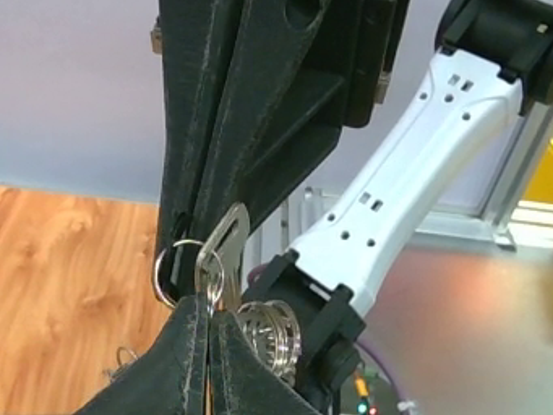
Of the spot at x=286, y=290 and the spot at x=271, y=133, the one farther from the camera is the spot at x=286, y=290.
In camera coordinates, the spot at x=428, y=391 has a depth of fifty-eight centimetres.
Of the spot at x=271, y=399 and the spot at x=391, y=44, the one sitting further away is the spot at x=391, y=44.
